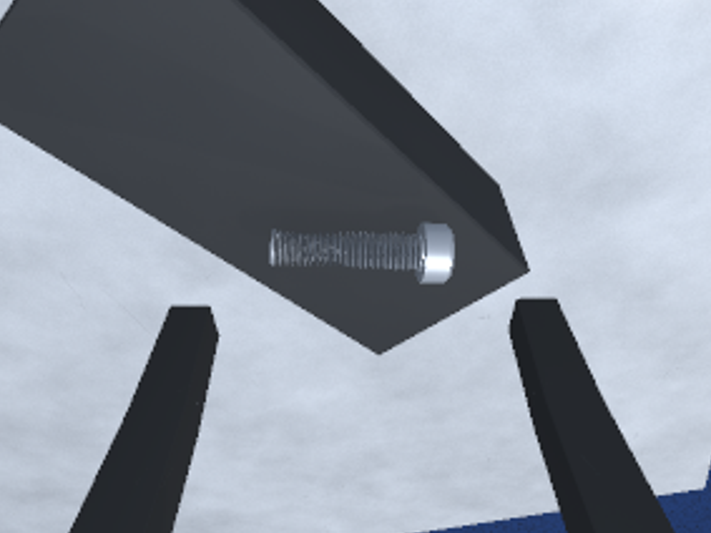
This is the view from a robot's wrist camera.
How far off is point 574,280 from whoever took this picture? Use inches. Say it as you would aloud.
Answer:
nine inches
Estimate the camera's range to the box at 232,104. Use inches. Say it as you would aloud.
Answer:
five inches
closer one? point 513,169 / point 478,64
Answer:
point 478,64
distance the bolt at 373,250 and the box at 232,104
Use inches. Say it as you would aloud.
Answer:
two inches
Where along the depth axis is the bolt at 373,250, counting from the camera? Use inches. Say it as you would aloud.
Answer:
five inches
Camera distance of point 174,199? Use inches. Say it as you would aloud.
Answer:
five inches
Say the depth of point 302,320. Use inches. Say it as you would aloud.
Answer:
ten inches
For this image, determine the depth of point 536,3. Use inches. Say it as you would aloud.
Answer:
six inches
